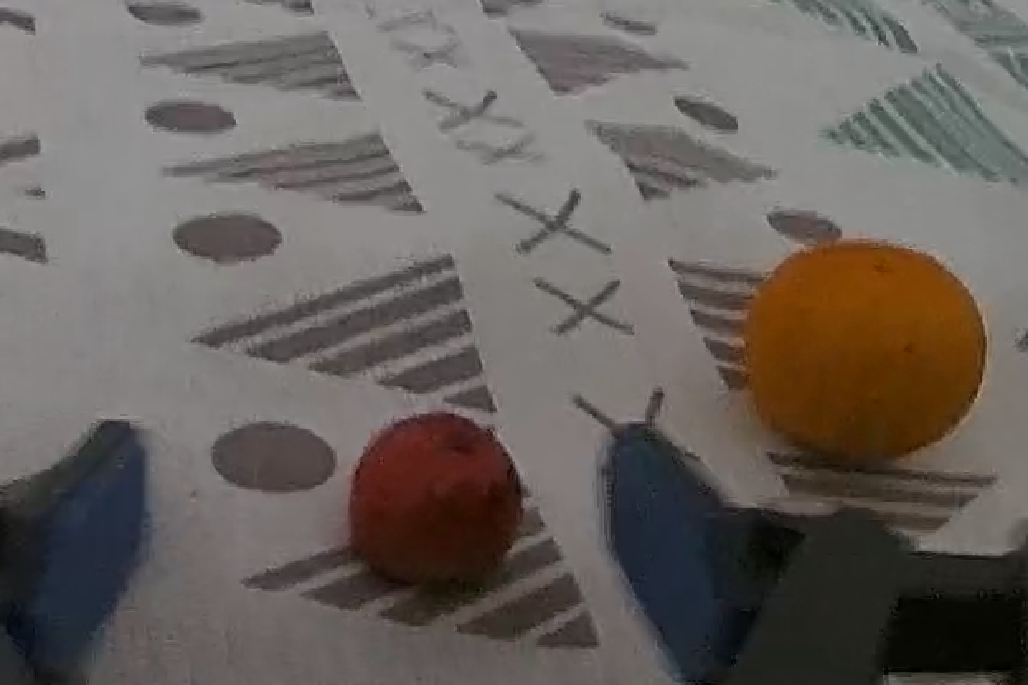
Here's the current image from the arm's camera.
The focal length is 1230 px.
To tow the small red fruit located at (x=436, y=489) farther from the large orange located at (x=867, y=349), which way should the robot drag it, left or right?
a: right b: left
b
In a frame centered on the small red fruit located at (x=436, y=489) with image x pointing right, is the x coordinate of the large orange located at (x=867, y=349) positive or negative?
a: positive b: negative
a
